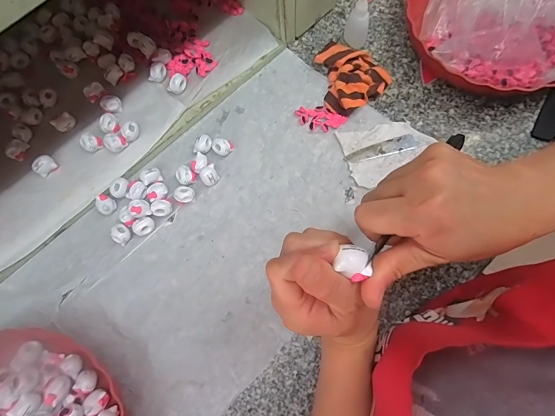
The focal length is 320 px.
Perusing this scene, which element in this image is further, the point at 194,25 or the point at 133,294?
the point at 194,25

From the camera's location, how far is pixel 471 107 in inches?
17.36

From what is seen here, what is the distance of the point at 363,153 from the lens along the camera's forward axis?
1.396 feet

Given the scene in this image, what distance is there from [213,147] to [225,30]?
184 mm

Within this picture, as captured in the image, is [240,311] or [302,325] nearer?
[302,325]

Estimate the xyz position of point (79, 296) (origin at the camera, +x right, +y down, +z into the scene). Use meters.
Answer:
(-0.241, 0.107, 0.389)

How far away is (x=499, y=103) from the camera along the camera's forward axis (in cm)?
43.9

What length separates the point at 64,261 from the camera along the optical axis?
407mm

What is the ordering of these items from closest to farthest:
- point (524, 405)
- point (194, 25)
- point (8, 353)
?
point (524, 405)
point (8, 353)
point (194, 25)

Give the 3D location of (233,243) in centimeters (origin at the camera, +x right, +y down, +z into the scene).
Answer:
(-5.5, 4.5, 40.1)

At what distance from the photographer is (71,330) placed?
37.5 centimetres

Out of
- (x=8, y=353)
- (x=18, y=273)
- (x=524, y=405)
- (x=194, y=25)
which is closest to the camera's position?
(x=524, y=405)

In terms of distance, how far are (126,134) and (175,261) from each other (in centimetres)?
17.5

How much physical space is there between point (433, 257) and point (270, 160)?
0.271 m

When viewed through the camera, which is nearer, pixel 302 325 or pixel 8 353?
pixel 302 325

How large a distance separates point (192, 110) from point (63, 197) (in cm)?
20.1

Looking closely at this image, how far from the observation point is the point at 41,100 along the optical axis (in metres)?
0.437

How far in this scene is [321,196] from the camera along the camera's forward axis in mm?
415

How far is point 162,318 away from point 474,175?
349 millimetres

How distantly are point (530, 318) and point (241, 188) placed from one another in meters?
0.313

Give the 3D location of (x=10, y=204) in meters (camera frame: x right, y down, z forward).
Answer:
(-0.344, -0.004, 0.411)

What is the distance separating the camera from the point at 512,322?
0.196 meters

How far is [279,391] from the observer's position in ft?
1.169
